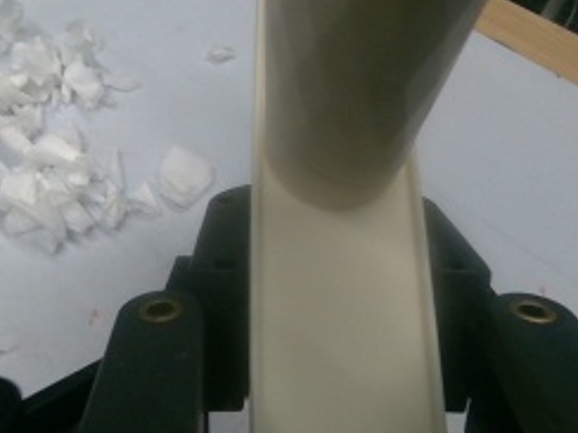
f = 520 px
What's the depth of pixel (275,422) in this frame in centimeters? Round it. Return JSON.
Answer:
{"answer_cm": 7}
Camera distance of pixel (448,140) in centimeters? Round it. Return JSON.
Answer:
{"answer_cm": 30}
Pixel (572,17) is how far from the camera in centimeters? Round it. Return JSON.
Answer:
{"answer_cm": 144}
How far from the camera would you say pixel (46,185) is in centimeters? Round it. Return JSON.
Answer:
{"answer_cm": 24}
I'd like the distance from the camera to pixel (65,117). Answer in centimeters. Round it. Return JSON.
Answer:
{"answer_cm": 27}
Roughly how far is pixel (65,117) from pixel (46,185) in the actual scene in centimeters? Round it. Return JSON.
Answer:
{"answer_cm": 5}
Give me the depth of pixel (299,282). Answer in centimeters. Round it. Return JSON.
Answer:
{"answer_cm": 8}
In this image, is pixel (91,266) over 10 cm away from the camera? Return JSON.
Answer:
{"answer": true}
